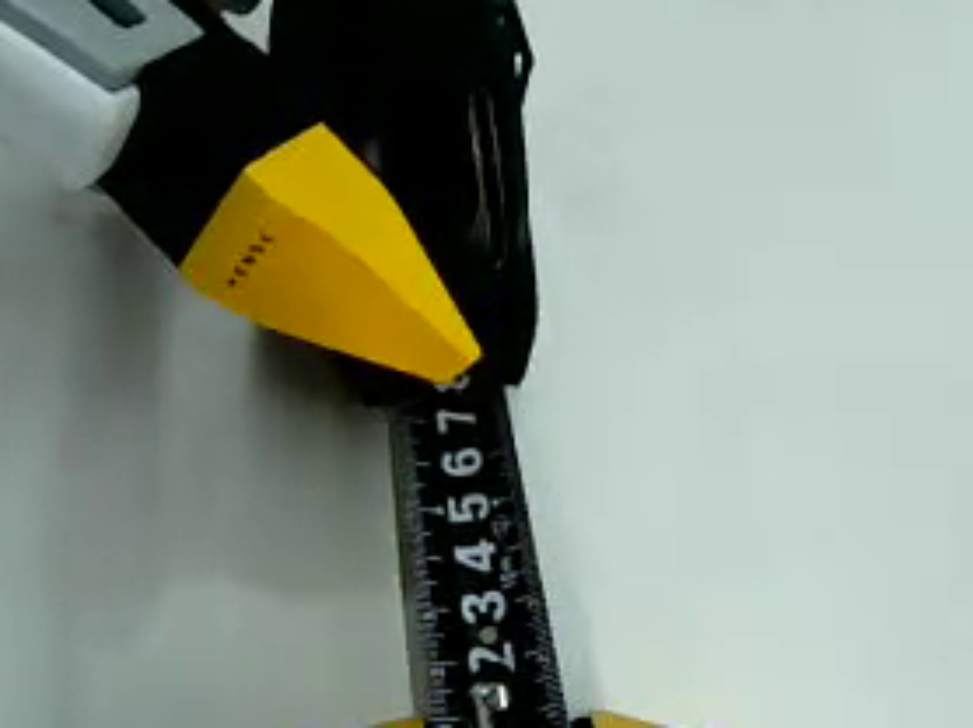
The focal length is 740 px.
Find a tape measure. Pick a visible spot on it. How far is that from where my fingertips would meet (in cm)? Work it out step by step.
Where the fingertips would meet: at (532, 688), depth ≈ 12.5 cm
Tape measure: at (481, 635), depth ≈ 11.2 cm
Forward = object depth - fingertip depth = 11.2 - 12.5 = -1.3 cm
Right of the fingertips ≈ -0.9 cm
Down from the fingertips ≈ -1.6 cm
Total distance = √(forward² + right² + down²) = √((-1.3)² + (-0.9)² + (-1.6)²) = 2.2 cm
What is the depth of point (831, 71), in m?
0.212
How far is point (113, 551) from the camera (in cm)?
14.7
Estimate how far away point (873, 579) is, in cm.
13.1
